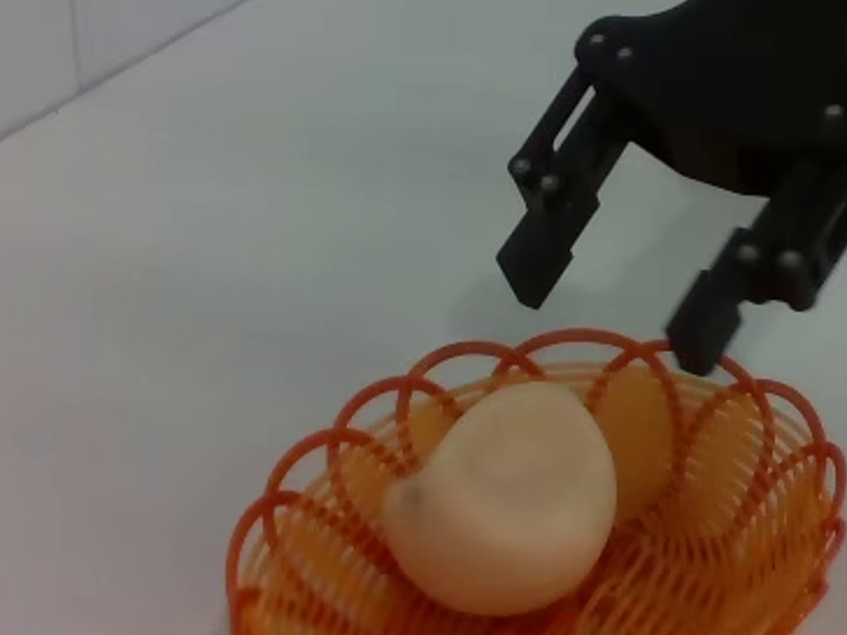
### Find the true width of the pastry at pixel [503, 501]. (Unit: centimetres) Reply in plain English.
The width across the pastry at pixel [503, 501] works out to 6.7 cm.

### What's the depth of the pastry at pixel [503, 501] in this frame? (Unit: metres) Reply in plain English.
The depth of the pastry at pixel [503, 501] is 0.364 m.

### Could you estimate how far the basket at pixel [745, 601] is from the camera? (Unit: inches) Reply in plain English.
Along the camera's viewing axis, the basket at pixel [745, 601] is 14.7 in out.

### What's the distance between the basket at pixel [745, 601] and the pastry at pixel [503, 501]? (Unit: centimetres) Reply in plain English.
Taking depth into account, the basket at pixel [745, 601] and the pastry at pixel [503, 501] are 7.0 cm apart.

